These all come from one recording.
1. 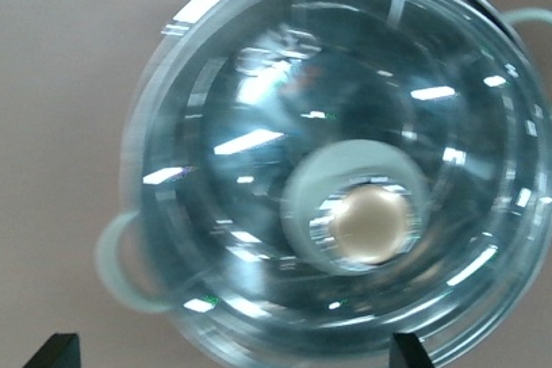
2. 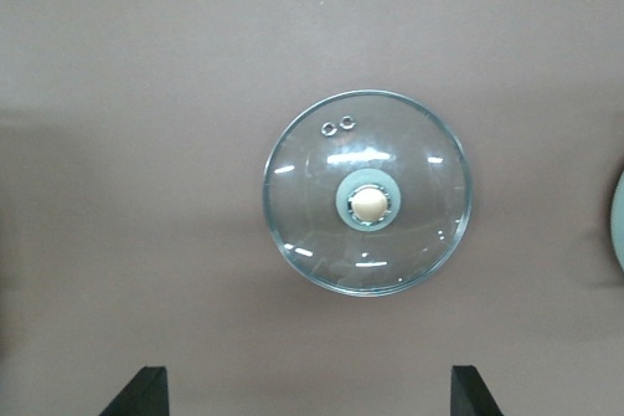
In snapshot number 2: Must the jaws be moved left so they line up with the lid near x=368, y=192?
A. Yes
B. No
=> B
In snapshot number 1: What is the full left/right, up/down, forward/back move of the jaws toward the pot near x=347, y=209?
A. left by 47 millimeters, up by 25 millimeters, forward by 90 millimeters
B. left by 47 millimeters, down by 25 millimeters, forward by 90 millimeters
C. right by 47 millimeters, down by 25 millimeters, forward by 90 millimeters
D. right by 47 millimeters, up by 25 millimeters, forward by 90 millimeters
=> D
